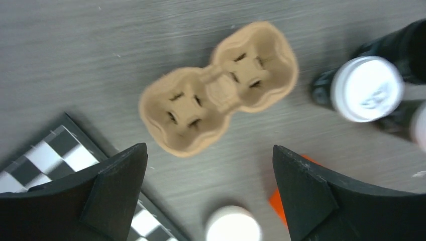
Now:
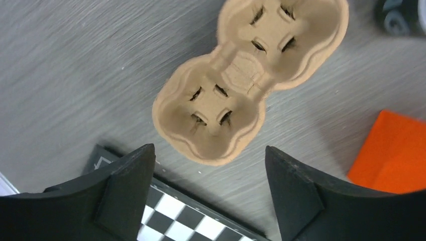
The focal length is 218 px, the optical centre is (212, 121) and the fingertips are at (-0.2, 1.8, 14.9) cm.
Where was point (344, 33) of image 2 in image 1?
[291, 88]
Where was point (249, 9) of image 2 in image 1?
[238, 50]
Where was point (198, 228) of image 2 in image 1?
[133, 220]
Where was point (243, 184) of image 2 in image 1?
[187, 188]
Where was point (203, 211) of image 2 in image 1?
[144, 204]
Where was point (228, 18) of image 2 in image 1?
[224, 49]
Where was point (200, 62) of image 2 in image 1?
[193, 71]
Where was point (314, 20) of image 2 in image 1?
[275, 74]
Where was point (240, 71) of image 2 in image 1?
[220, 88]
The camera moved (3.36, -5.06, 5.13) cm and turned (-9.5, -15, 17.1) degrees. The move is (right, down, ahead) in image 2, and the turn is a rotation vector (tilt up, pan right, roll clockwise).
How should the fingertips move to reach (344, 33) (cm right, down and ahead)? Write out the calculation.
Match in image 1: (291, 88)
Lens distortion: small
Without the rotation = (291, 88) rotated by (9.5, 15, -17.1) degrees = (347, 6)
Parallax in y = 6 - 33 = -27 px
Pixels from centre = 6 - 121 = -115 px
Depth = (focal length * move down - pixels from centre * move ahead) / parallax = (218 * (-5.06) - (-115) * 5.13) / (-27) = (-1103.08 - (-589.95)) / (-27) = -513.13 / (-27) = 19.0 cm
Right of the camera ~ 11.7 cm
Down from the camera ~ -7.8 cm
Offset = (right, down, depth) - fingertips = (11.7, -7.8, 19.0) - (-0.2, 1.8, 14.9) = (11.9, -9.6, 4.1) cm
If I closed now, would that point be between the fingertips? no
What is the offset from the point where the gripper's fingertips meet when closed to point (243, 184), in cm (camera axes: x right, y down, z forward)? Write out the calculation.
Match in image 1: (187, 188)
Lens distortion: small
Without the rotation = (187, 188) rotated by (9.5, 15, -17.1) degrees = (259, 147)
Parallax in y = 147 - 184 = -37 px
Pixels from centre = 147 - 121 = 26 px
Depth = (focal length * move down - pixels from centre * move ahead) / parallax = (218 * (-5.06) - 26 * 5.13) / (-37) = (-1103.08 - 133.38) / (-37) = -1236.46 / (-37) = 33.4 cm
Right of the camera = (x - centre x) * depth / focal length = (243 - 212) * 33.4 / 218 = 4.7 cm
Down from the camera = (y - centre y) * depth / focal length = (184 - 121) * 33.4 / 218 = 9.7 cm
Offset = (right, down, depth) - fingertips = (4.7, 9.7, 33.4) - (-0.2, 1.8, 14.9) = (4.9, 7.9, 18.5) cm
If I closed now, would that point be between the fingertips? no
